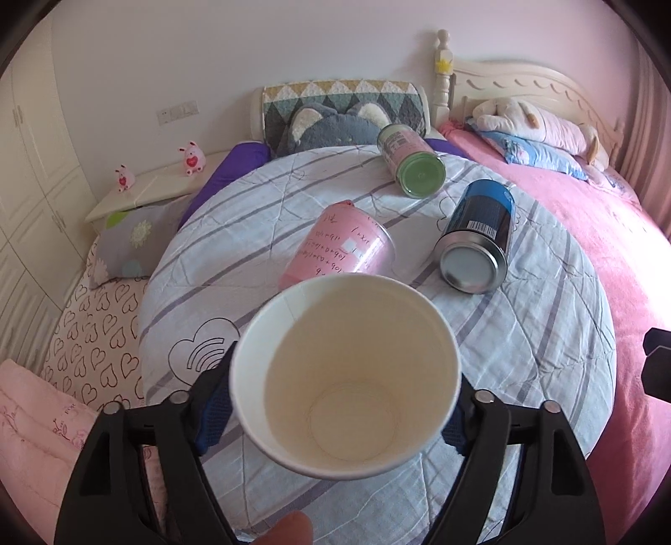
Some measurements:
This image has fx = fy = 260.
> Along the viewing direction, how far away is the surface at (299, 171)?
Somewhere near 36.0 centimetres.
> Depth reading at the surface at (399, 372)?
Approximately 11.0 centimetres.
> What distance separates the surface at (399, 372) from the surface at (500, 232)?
About 13.6 centimetres, straight-line.
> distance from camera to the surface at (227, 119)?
It's roughly 101.4 centimetres from the lens.
